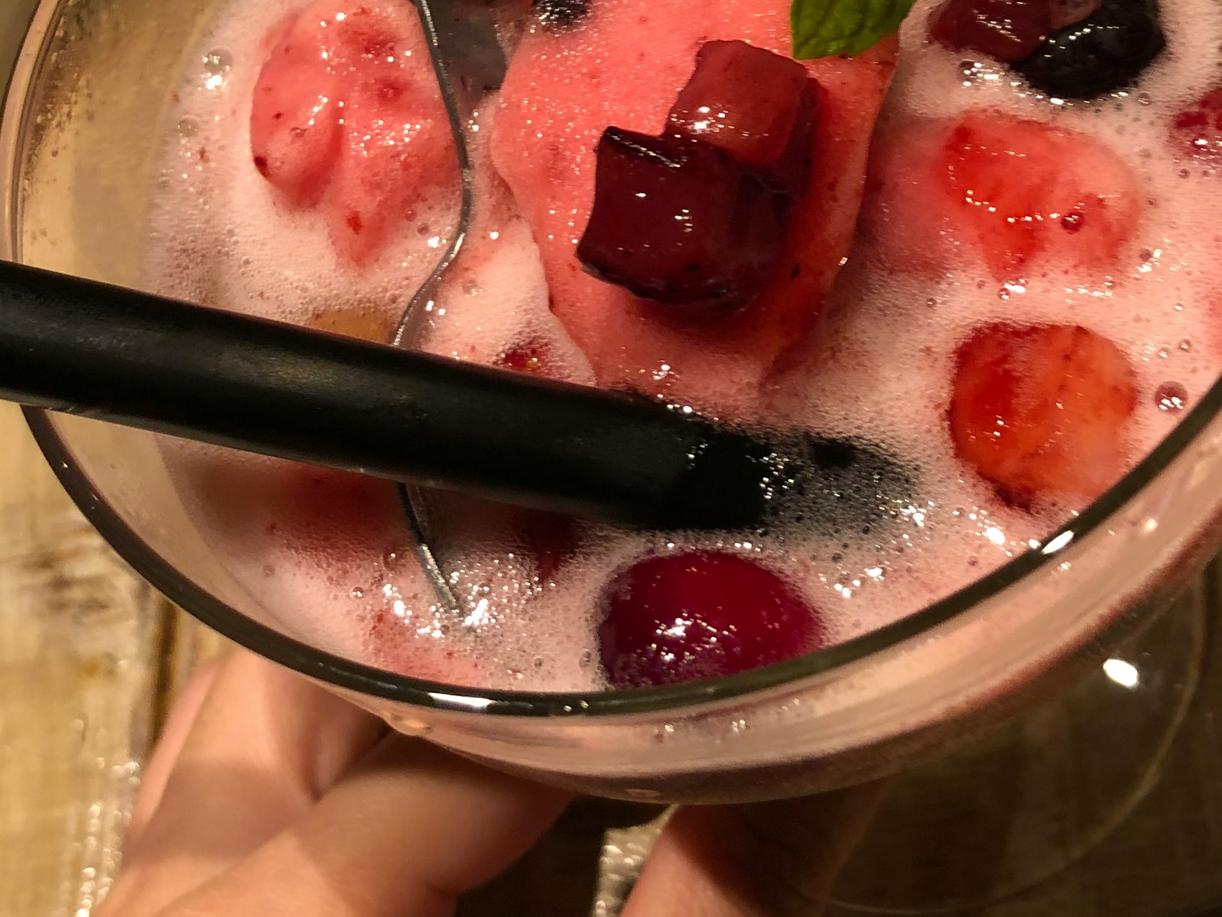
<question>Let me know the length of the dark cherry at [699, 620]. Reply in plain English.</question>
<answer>0.7 inches.</answer>
